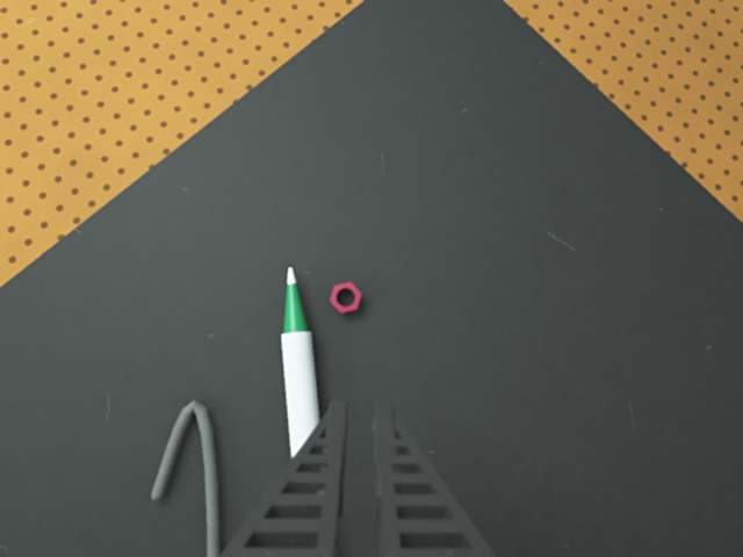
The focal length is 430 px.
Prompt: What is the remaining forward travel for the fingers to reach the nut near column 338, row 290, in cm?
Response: 7.6 cm

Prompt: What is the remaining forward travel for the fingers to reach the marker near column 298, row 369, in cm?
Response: 5.5 cm

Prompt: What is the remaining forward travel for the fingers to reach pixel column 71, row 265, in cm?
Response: 8.3 cm

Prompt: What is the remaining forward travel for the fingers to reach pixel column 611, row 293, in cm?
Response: 8.8 cm

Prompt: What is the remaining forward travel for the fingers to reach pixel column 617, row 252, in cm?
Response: 9.7 cm

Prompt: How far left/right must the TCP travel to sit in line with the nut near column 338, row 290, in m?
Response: left 0.011 m

